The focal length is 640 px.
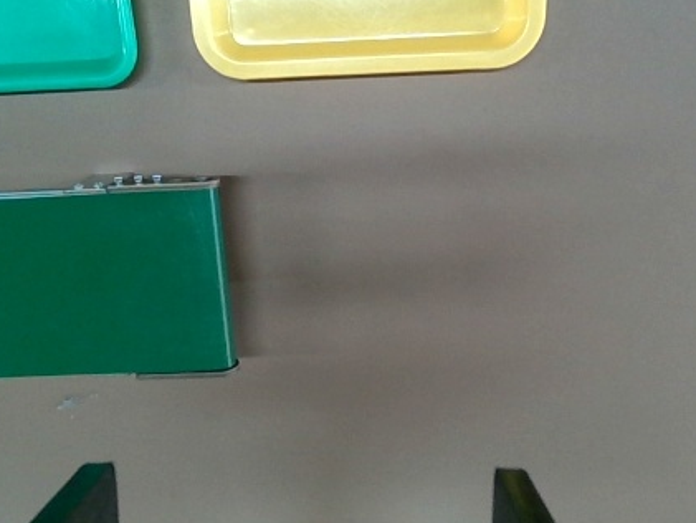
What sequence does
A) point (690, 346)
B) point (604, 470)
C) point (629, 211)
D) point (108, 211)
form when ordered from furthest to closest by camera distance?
point (604, 470) → point (690, 346) → point (629, 211) → point (108, 211)

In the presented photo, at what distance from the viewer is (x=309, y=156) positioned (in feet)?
1.76

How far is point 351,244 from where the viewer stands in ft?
1.84

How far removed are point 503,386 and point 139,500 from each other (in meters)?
0.38

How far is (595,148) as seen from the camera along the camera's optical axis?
0.53 meters

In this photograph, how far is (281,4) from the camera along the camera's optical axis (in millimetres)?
495

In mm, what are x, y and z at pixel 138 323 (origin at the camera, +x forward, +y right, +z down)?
(510, -167, 49)

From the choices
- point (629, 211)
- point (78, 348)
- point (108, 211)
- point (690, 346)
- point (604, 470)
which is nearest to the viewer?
point (108, 211)

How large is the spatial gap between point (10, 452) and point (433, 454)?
41.8cm

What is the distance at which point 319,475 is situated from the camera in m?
0.64

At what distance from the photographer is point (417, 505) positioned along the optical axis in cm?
65.0

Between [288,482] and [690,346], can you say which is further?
[288,482]

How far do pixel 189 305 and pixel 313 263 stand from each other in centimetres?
11.6

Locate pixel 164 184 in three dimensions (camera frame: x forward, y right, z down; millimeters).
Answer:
(476, -136, -57)

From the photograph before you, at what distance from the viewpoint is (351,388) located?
607 mm

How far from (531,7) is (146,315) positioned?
14.93 inches

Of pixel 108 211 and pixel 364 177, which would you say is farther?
pixel 364 177

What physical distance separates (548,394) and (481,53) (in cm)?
32.3

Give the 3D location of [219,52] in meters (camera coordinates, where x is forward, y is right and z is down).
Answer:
(0.484, -0.098, -0.159)

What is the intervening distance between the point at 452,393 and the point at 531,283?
12.9 centimetres

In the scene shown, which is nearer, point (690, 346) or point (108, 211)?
point (108, 211)

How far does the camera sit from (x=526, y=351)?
0.59 m

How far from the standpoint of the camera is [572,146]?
20.90 inches
